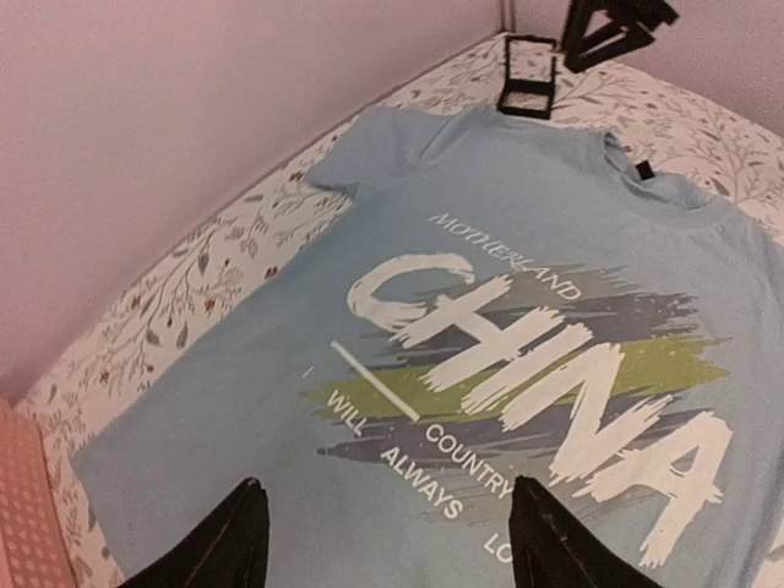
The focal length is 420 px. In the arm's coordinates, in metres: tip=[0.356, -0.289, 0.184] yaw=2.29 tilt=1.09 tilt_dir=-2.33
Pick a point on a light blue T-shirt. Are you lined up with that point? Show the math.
Light blue T-shirt: pixel (518, 306)
Where the gripper would land if it went straight down: (438, 532)
Gap right in the picture ≈ 0.071 m
Gap up in the picture ≈ 0.163 m
Picture right, in the arm's axes = (cos(yaw), sin(yaw)) = (cos(2.29), sin(2.29)) = (-0.659, 0.752)
Picture up, in the arm's axes = (-sin(yaw), cos(yaw)) = (-0.752, -0.659)
Move = gap right × picture right + gap up × picture up = 0.071 × (-0.659, 0.752) + 0.163 × (-0.752, -0.659) = (-0.169, -0.054) m
Target = tip + move = (0.356, -0.289) + (-0.169, -0.054) = (0.187, -0.343) m
Distance to move = √((-0.169)² + (-0.054)²) = 0.177 m
Lined up (within 0.02 m)? 0.177 ≥ 0.02, so no
